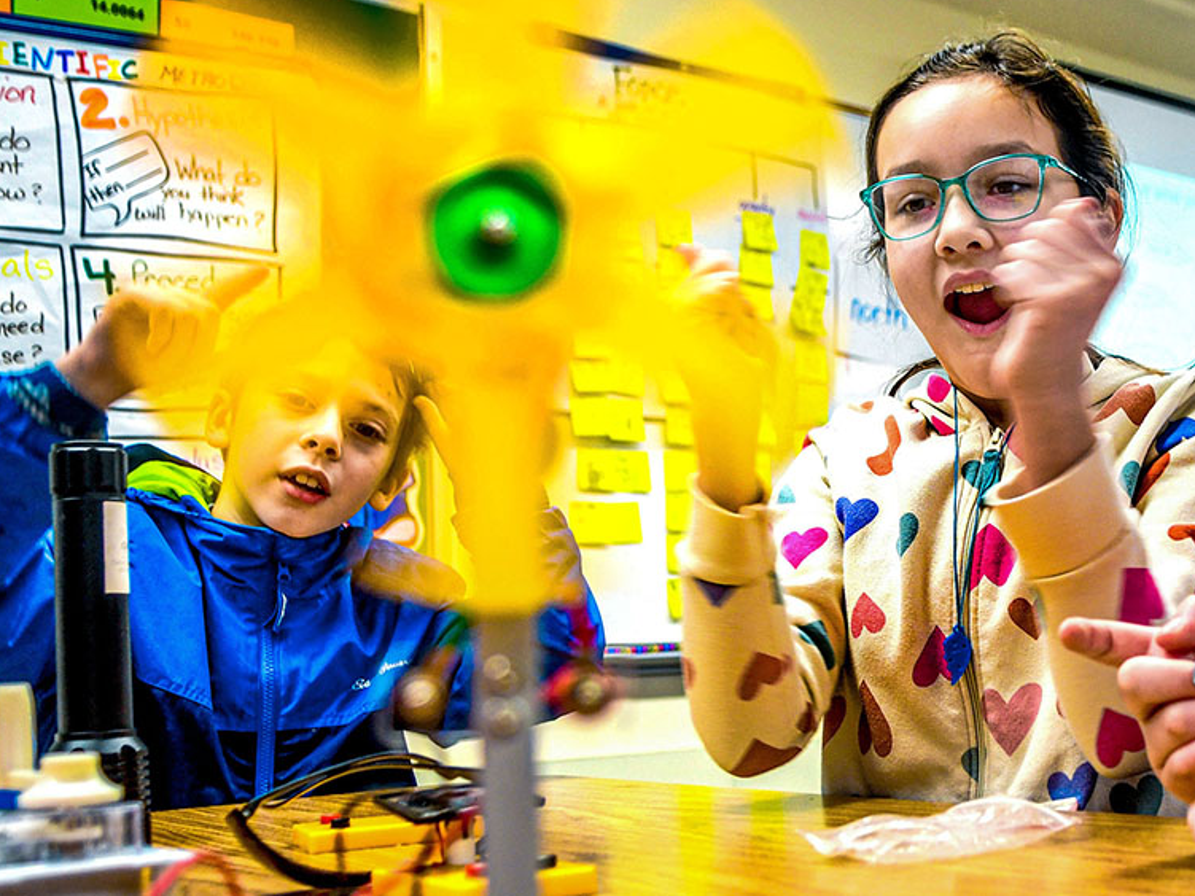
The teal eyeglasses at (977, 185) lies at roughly 128 centimetres from the camera.
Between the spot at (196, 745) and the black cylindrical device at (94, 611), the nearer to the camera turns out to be the black cylindrical device at (94, 611).
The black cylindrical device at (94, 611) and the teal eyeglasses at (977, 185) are 60 centimetres apart.
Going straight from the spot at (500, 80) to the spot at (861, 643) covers 67 centimetres.
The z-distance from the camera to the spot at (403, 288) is 71 centimetres.
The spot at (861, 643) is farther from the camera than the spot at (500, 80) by 60 centimetres.
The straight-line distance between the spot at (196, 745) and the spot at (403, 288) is 110 centimetres.
